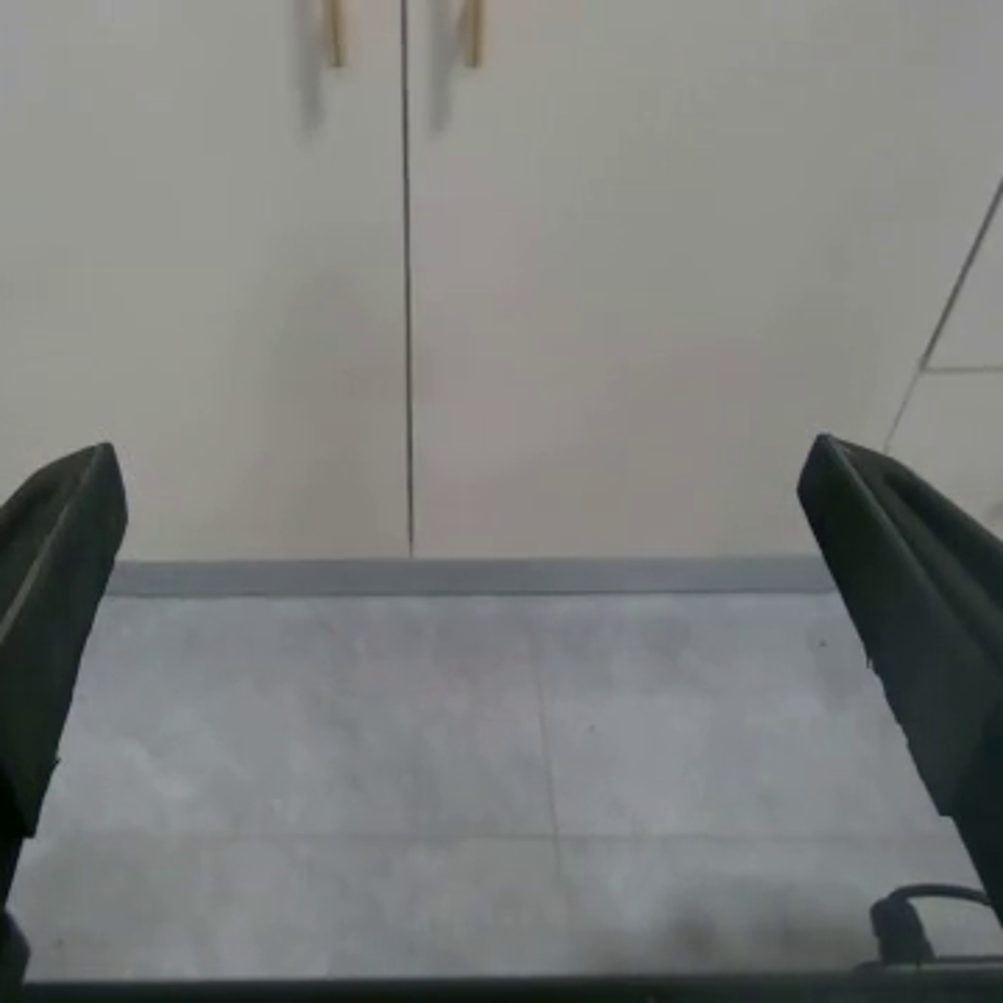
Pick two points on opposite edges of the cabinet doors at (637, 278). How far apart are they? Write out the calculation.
True size: about 39.7 cm
Edges: (413, 278), (951, 278)
Apparent size = 951 - 413 = 538 px
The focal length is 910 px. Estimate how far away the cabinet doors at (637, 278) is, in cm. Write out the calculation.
Depth = focal length * true size / apparent size = 910 * 39.7 / 538 = 67.2 cm
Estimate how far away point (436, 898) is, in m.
0.752
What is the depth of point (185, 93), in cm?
58.1
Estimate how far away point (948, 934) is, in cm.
70.9
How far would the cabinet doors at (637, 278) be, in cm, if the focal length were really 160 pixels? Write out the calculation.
Depth = focal length * true size / apparent size = 160 * 39.7 / 538 = 11.8 cm
